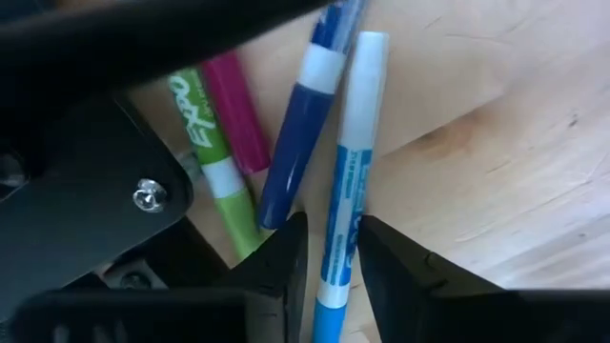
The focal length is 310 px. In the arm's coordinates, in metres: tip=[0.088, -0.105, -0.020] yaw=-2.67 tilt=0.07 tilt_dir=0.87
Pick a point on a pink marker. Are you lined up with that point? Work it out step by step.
Pink marker: at (236, 112)
Where the gripper would land: (335, 228)
Gap right in the image: about -0.030 m
Gap up in the image: about 0.041 m
Image right, in the arm's axes = (cos(yaw), sin(yaw)) = (cos(-2.67), sin(-2.67)) = (-0.891, -0.454)
Image up, in the arm's axes = (-sin(yaw), cos(yaw)) = (0.454, -0.891)
Move = gap right * image right + gap up * image up = -0.030 * (-0.891, -0.454) + 0.041 * (0.454, -0.891) = (0.045, -0.023) m
Goal = tip + move = (0.088, -0.105) + (0.045, -0.023) = (0.133, -0.128) m
Distance to move = sqrt(0.045^2 + (-0.023)^2) = 0.051 m
Lined up (within 0.02 m)? 0.051 >= 0.02, so no
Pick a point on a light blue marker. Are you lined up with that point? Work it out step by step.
Light blue marker: at (352, 163)
Where the gripper would land: (335, 228)
Gap right in the image: about 0.004 m
Gap up in the image: about 0.027 m
Image right, in the arm's axes = (cos(yaw), sin(yaw)) = (cos(-2.67), sin(-2.67)) = (-0.891, -0.454)
Image up, in the arm's axes = (-sin(yaw), cos(yaw)) = (0.454, -0.891)
Move = gap right * image right + gap up * image up = 0.004 * (-0.891, -0.454) + 0.027 * (0.454, -0.891) = (0.009, -0.026) m
Goal = tip + move = (0.088, -0.105) + (0.009, -0.026) = (0.097, -0.131) m
Distance to move = sqrt(0.009^2 + (-0.026)^2) = 0.028 m
Lined up (within 0.02 m)? 0.028 >= 0.02, so no
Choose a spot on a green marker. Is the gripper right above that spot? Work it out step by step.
Green marker: at (212, 143)
Where the gripper would land: (335, 228)
Gap right in the image: about -0.037 m
Gap up in the image: about 0.032 m
Image right, in the arm's axes = (cos(yaw), sin(yaw)) = (cos(-2.67), sin(-2.67)) = (-0.891, -0.454)
Image up, in the arm's axes = (-sin(yaw), cos(yaw)) = (0.454, -0.891)
Move = gap right * image right + gap up * image up = -0.037 * (-0.891, -0.454) + 0.032 * (0.454, -0.891) = (0.047, -0.012) m
Goal = tip + move = (0.088, -0.105) + (0.047, -0.012) = (0.135, -0.117) m
Distance to move = sqrt(0.047^2 + (-0.012)^2) = 0.049 m
Lined up (within 0.02 m)? 0.049 >= 0.02, so no
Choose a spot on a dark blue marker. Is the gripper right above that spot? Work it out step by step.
Dark blue marker: at (297, 143)
Where the gripper would land: (335, 228)
Gap right in the image: about -0.012 m
Gap up in the image: about 0.033 m
Image right, in the arm's axes = (cos(yaw), sin(yaw)) = (cos(-2.67), sin(-2.67)) = (-0.891, -0.454)
Image up, in the arm's axes = (-sin(yaw), cos(yaw)) = (0.454, -0.891)
Move = gap right * image right + gap up * image up = -0.012 * (-0.891, -0.454) + 0.033 * (0.454, -0.891) = (0.026, -0.024) m
Goal = tip + move = (0.088, -0.105) + (0.026, -0.024) = (0.114, -0.129) m
Distance to move = sqrt(0.026^2 + (-0.024)^2) = 0.035 m
Lined up (within 0.02 m)? 0.035 >= 0.02, so no
